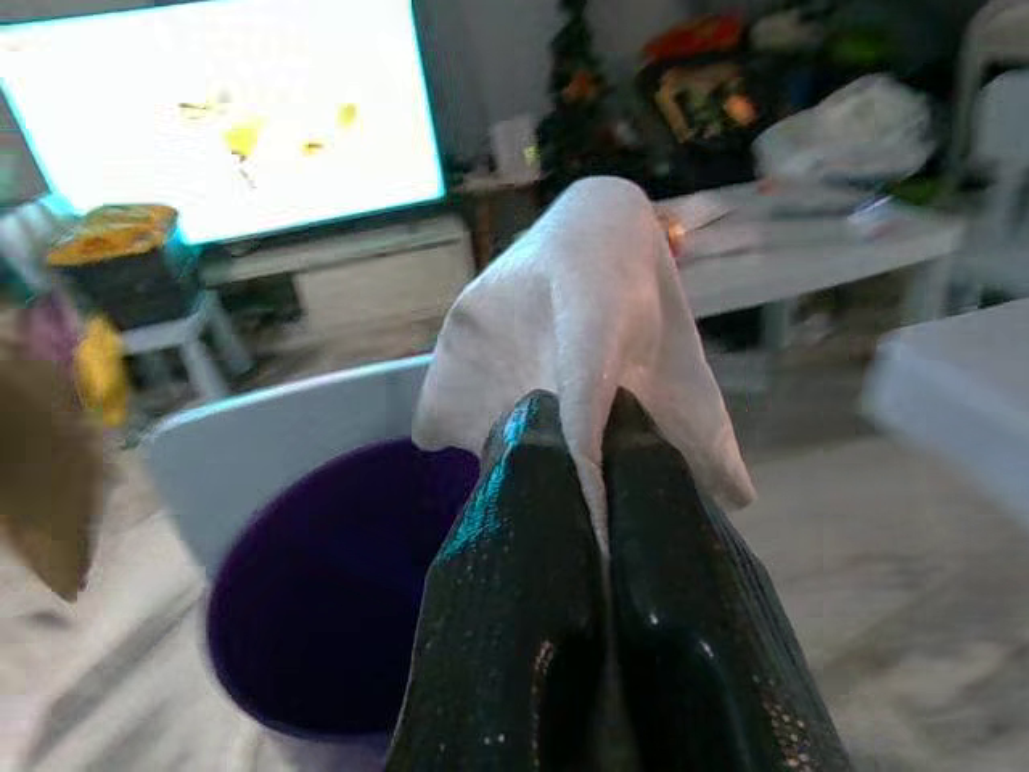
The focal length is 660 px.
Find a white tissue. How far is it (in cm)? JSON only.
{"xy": [576, 314], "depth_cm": 8.7}
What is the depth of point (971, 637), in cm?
94.7
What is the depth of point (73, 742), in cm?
99.6
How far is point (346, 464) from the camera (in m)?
0.556
